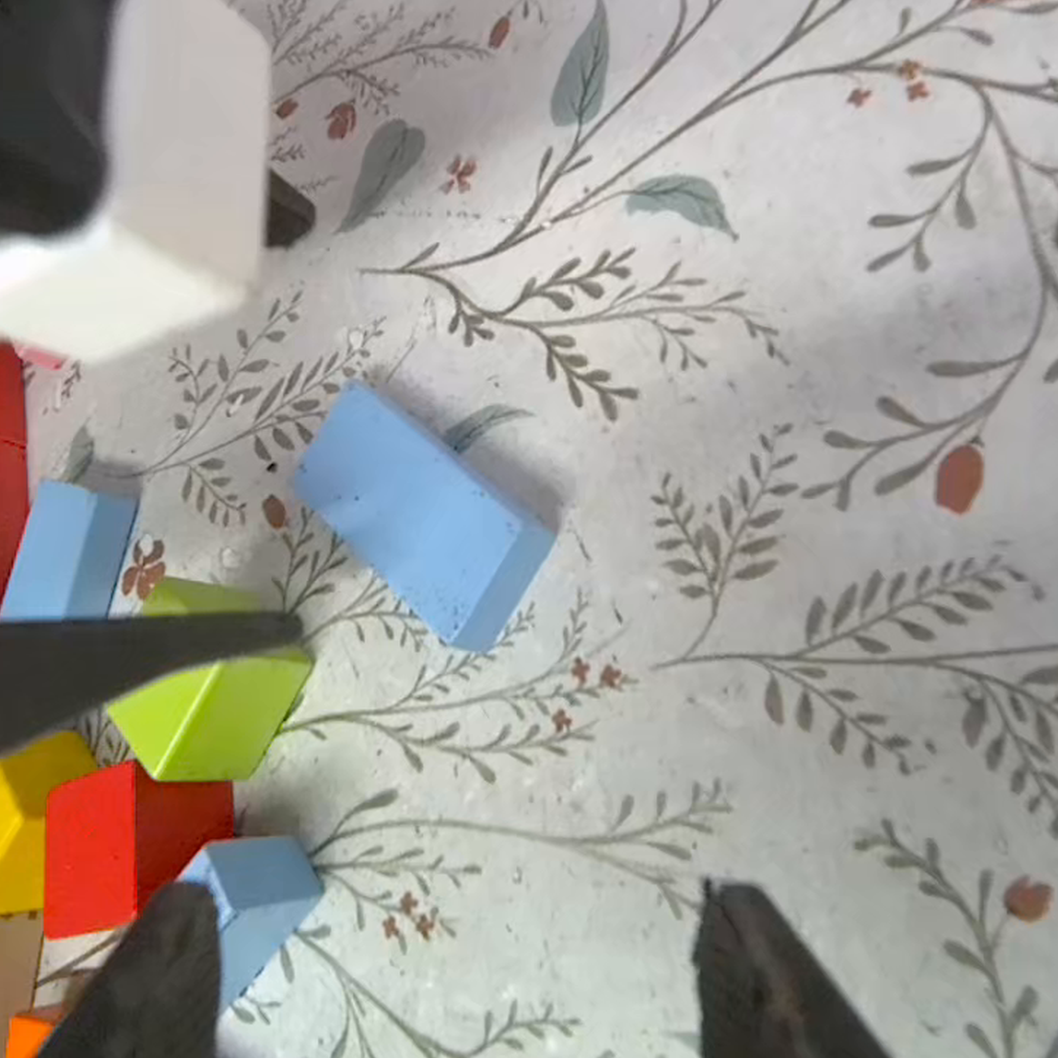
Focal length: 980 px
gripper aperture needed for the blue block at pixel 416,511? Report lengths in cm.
2.9 centimetres

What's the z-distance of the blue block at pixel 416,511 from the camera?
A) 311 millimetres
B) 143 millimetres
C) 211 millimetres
C

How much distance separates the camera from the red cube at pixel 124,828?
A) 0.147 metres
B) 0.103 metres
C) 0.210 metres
C

